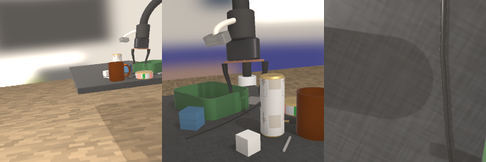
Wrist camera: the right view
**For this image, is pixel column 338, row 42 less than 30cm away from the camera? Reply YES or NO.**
YES

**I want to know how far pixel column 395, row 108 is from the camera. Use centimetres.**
around 21.3cm

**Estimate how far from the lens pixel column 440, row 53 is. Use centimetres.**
around 19.7cm

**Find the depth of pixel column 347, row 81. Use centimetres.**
around 21.0cm

